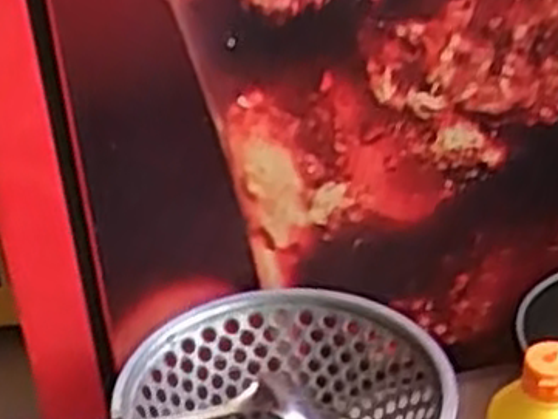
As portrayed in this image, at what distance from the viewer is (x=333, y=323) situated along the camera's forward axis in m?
0.829

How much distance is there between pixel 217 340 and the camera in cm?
83.8

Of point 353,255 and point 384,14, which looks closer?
point 384,14

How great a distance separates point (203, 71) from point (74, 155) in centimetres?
10.5

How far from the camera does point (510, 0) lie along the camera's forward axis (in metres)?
0.775

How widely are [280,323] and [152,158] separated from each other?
15.8 centimetres

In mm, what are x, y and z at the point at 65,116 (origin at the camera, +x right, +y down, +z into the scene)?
(-143, -62, 757)

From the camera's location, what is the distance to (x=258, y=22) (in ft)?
2.472

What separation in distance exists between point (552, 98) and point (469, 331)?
21.1 cm

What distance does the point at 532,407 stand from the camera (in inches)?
21.76

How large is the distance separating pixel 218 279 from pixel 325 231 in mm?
88

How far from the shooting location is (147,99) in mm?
770

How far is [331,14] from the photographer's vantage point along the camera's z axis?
75.5 cm

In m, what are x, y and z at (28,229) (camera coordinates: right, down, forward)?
(-0.197, 0.016, 0.881)

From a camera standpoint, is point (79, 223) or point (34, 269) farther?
point (34, 269)

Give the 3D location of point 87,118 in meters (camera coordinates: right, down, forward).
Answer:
(-0.132, -0.063, 0.782)

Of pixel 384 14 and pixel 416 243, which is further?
pixel 416 243

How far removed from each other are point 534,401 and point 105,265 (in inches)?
15.15

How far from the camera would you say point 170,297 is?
84.3cm

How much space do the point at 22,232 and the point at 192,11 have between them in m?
0.250

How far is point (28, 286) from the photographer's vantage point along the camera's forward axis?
2.976ft
